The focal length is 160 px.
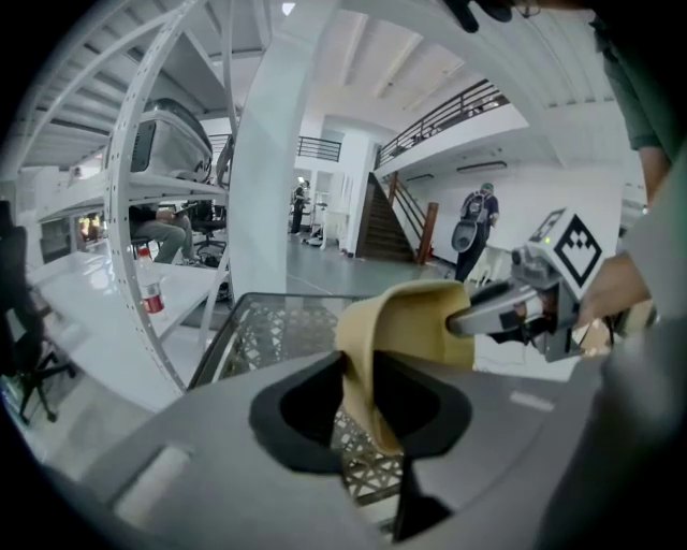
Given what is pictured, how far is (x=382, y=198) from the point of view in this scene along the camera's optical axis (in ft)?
14.749

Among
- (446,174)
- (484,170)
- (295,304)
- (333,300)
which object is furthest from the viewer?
(446,174)

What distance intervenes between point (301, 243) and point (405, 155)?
359.3 cm

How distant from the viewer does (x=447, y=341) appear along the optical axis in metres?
0.179

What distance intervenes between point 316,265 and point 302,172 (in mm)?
5210

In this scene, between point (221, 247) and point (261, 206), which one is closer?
point (261, 206)

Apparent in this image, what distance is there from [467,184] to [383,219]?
228.3 cm

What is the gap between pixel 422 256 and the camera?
3.251m

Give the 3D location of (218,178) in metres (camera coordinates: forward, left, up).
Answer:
(0.546, 0.590, 0.424)

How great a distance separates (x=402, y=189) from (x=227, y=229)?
494.4 cm

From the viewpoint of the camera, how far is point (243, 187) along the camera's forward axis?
514mm

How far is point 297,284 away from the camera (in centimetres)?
145.2

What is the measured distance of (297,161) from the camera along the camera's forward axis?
16.129 ft

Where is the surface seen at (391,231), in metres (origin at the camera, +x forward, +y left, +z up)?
(3.560, -0.943, 0.954)

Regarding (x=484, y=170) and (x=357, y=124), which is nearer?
(x=484, y=170)

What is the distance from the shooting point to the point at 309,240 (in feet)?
10.446

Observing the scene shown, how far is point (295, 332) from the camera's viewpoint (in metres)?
0.404

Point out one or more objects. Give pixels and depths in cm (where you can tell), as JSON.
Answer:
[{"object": "lattice table", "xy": [268, 321], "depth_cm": 41.6}, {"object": "yellow container", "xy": [404, 333]}]
